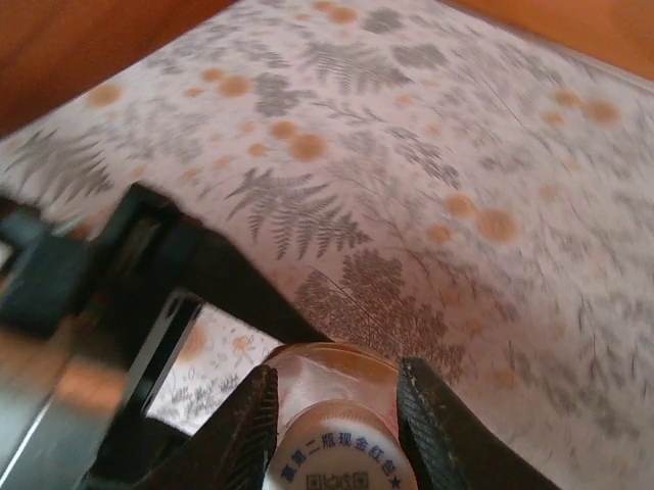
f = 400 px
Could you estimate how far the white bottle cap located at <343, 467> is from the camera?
Around 9.1 cm

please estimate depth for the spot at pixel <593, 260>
Around 35.3 cm

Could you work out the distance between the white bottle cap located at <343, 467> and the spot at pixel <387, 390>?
Around 3.7 cm

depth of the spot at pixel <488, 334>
Around 32.8 cm

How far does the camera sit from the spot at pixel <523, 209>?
Around 38.4 cm

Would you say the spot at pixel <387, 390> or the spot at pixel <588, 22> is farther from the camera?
The spot at pixel <588, 22>

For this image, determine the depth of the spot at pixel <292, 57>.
Around 52.5 cm

